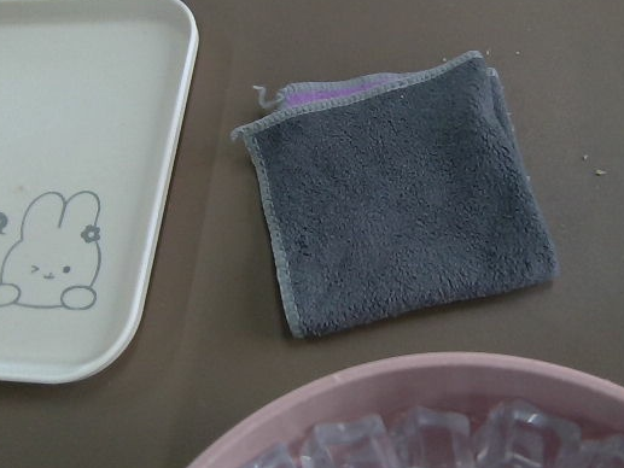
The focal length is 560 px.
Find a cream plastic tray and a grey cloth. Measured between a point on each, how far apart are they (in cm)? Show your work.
Cream plastic tray: at (88, 71), depth ≈ 32.2 cm
Grey cloth: at (400, 206), depth ≈ 26.2 cm
Difference across the image ≈ 19.5 cm
Depth difference = 32.2 − 26.2 = 6.0 cm
Distance = √(difference across the image² + depth difference²) = √(19.5² + 6.0²) = 20.4 cm
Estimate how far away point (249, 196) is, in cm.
28.4
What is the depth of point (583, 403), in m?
0.154
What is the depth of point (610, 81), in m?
0.282
